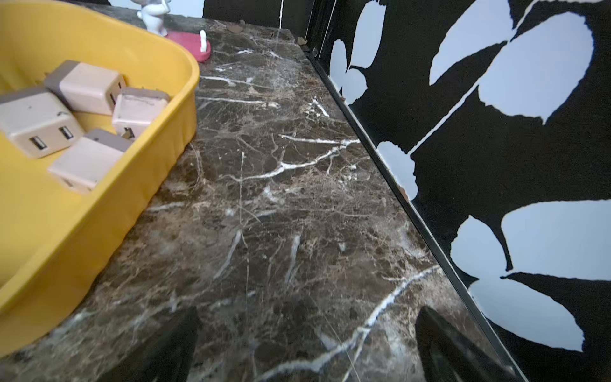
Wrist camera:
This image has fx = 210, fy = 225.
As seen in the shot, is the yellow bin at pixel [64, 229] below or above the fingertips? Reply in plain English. In the shot, the yellow bin at pixel [64, 229] is above the fingertips.
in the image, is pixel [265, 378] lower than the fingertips Yes.
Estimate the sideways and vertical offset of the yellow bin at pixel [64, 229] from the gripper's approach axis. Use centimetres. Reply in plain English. To center the yellow bin at pixel [64, 229] on the tool axis, the gripper moves 11.4 cm to the left and 2.8 cm up.
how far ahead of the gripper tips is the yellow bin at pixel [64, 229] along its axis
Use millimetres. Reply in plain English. The approach-axis offset between the TCP and the yellow bin at pixel [64, 229] is 20 mm.
